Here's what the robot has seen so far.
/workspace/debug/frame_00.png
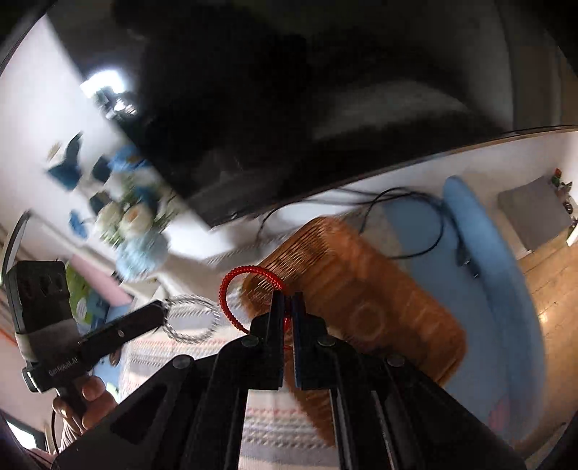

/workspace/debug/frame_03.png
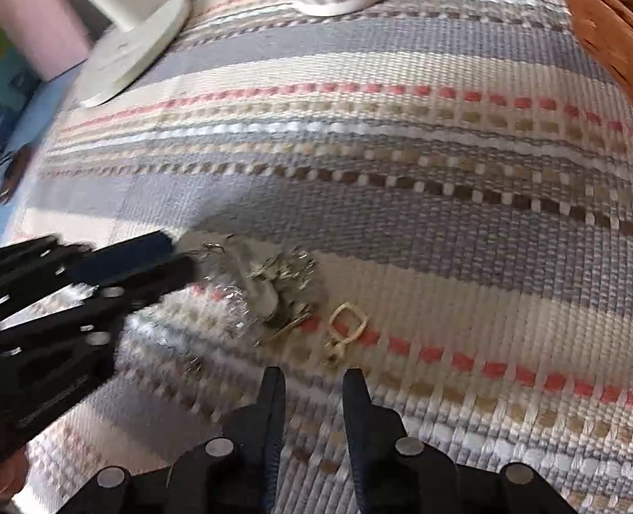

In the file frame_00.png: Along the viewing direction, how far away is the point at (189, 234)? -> 45.7 cm
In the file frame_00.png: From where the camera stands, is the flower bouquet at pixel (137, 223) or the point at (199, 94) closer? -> the point at (199, 94)
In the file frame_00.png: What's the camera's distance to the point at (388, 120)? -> 17.7 cm
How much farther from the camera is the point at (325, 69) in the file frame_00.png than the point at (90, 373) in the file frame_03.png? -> 4.3 cm
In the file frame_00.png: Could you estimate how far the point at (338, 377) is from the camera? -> 7.3 cm
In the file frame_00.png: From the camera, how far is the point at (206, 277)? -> 38.5 cm
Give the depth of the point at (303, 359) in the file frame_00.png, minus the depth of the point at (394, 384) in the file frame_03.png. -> -4.6 cm
